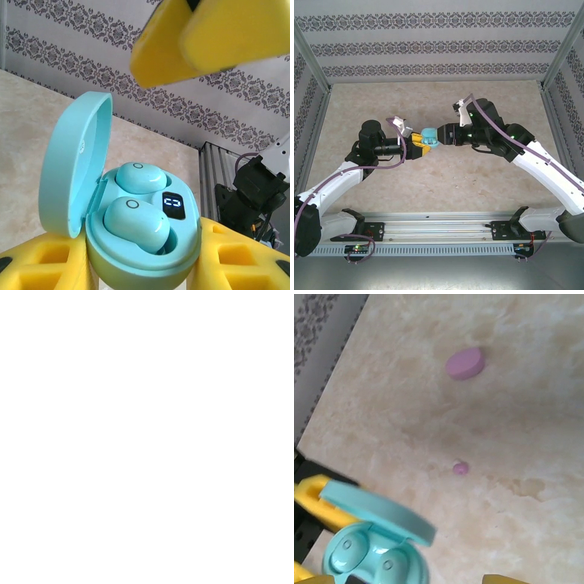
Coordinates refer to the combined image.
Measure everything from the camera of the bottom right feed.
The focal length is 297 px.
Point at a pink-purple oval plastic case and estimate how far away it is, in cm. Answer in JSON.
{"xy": [465, 363], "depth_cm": 45.5}
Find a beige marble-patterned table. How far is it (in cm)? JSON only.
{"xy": [542, 406], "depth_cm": 39.3}
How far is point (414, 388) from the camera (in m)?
0.533
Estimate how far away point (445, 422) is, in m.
0.473
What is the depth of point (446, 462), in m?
0.450
